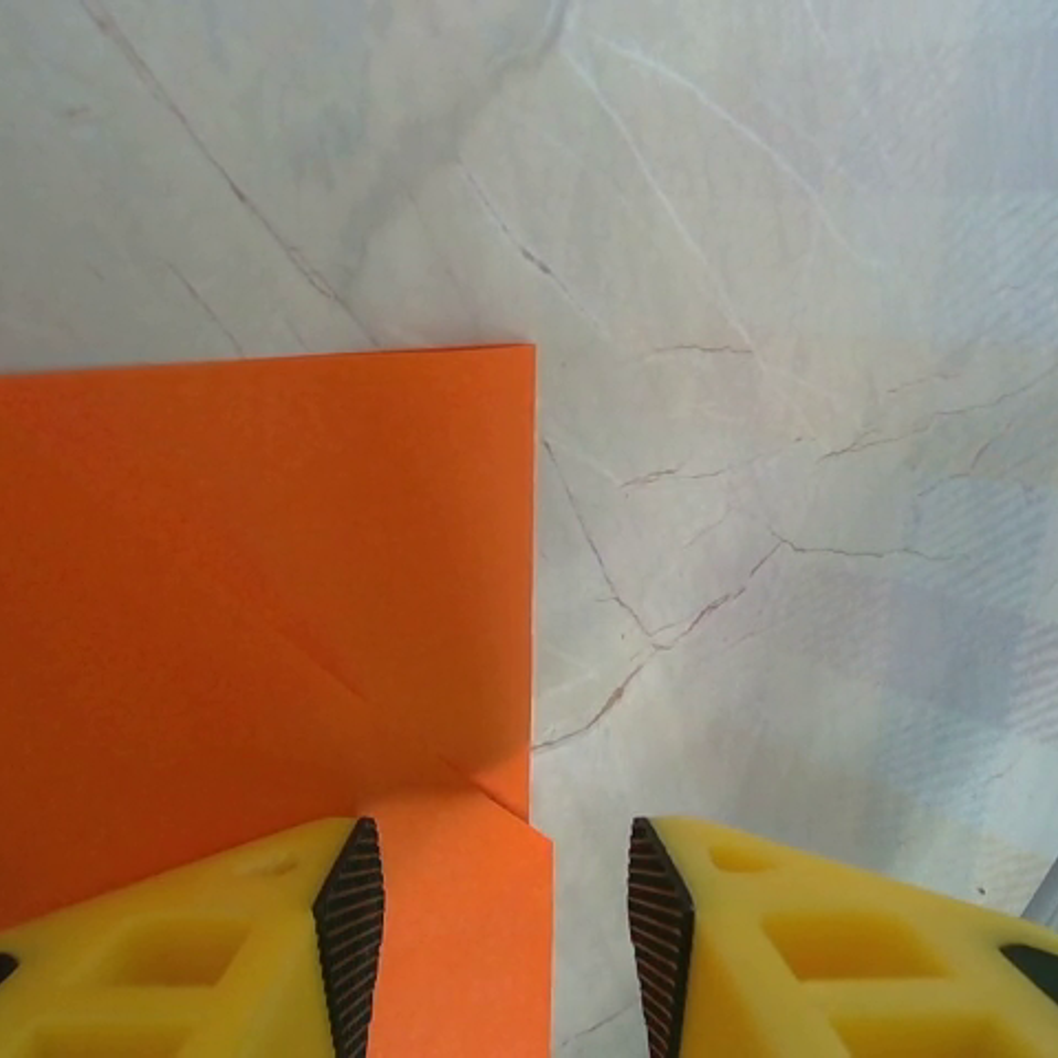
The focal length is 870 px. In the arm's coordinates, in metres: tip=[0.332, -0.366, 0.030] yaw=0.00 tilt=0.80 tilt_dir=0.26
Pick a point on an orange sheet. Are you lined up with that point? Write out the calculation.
Orange sheet: pixel (54, 710)
Where the gripper would land if lowered straight down: (431, 816)
Error right in the picture ≈ -0.037 m
Error up in the picture ≈ 0.027 m
Picture right, in the arm's axes = (cos(yaw), sin(yaw)) = (cos(0.00), sin(0.00)) = (1.000, 0.000)
Picture up, in the arm's axes = (-sin(yaw), cos(yaw)) = (0.000, 1.000)
Move = error right × picture right + error up × picture up = -0.037 × (1.000, 0.000) + 0.027 × (0.000, 1.000) = (-0.037, 0.027) m
New position = tip + move = (0.332, -0.366) + (-0.037, 0.027) = (0.295, -0.339) m
Distance to move = √((-0.037)² + 0.027²) = 0.046 m
Lined up (within 0.02 m)? 0.046 ≥ 0.02, so no
